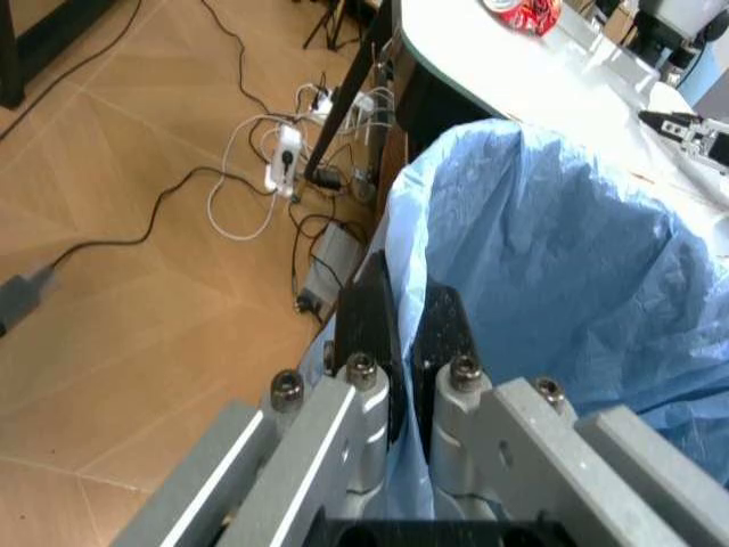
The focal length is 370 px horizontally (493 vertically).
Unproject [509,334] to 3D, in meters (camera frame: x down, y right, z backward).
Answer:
(0.026, 0.088, -0.220)

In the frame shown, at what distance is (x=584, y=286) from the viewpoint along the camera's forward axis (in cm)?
20.4

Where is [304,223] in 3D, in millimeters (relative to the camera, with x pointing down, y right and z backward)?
(-132, -193, -1225)

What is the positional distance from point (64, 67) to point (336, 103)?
82.5 cm

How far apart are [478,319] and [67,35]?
4.601 feet

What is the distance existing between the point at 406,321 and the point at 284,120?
144.3 cm

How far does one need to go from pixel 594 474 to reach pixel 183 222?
1.10 meters

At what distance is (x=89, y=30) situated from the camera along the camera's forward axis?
1.20m

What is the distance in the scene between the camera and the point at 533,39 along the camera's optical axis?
459mm

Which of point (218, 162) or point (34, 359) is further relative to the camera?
point (218, 162)

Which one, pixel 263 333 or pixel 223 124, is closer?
pixel 263 333

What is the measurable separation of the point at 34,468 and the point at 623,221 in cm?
88.9

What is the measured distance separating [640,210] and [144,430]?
0.85m

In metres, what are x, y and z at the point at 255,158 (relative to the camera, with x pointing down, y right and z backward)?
(-0.304, -0.368, -1.262)

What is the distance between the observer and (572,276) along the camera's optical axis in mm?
203

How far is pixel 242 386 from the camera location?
87.5 cm

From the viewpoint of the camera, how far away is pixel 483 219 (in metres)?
0.19

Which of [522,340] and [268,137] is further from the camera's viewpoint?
[268,137]

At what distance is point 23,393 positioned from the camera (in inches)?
26.93

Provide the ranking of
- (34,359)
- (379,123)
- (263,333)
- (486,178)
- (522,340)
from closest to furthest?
1. (486,178)
2. (522,340)
3. (34,359)
4. (263,333)
5. (379,123)

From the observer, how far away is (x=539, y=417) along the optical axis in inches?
2.83

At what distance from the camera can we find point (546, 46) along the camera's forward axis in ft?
1.54

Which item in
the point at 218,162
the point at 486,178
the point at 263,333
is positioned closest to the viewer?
the point at 486,178
